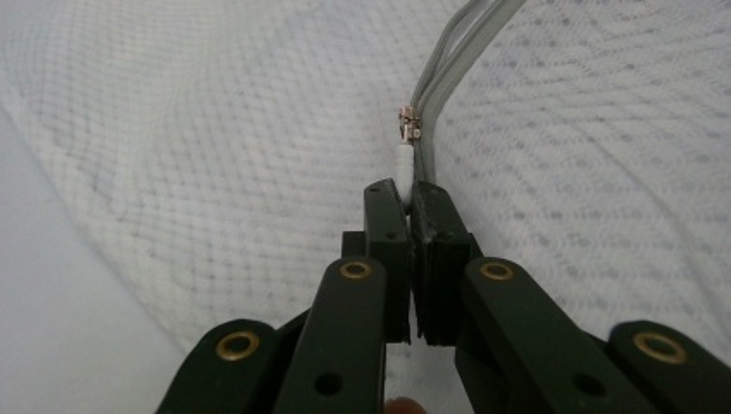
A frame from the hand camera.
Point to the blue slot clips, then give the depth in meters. No blue slot clips visible.
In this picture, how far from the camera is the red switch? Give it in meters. No red switch in view.
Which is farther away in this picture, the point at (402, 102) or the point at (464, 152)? The point at (402, 102).
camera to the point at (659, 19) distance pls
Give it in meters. 0.155 m.
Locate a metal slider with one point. (409, 123)
